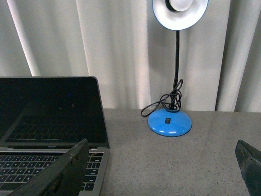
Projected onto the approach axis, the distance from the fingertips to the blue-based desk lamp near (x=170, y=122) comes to 361 mm.
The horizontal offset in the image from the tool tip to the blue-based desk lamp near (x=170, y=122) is 70 mm right.
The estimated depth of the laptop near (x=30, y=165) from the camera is 427 mm.
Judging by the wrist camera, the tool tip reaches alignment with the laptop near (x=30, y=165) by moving down.
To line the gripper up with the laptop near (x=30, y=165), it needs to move 282 mm left.
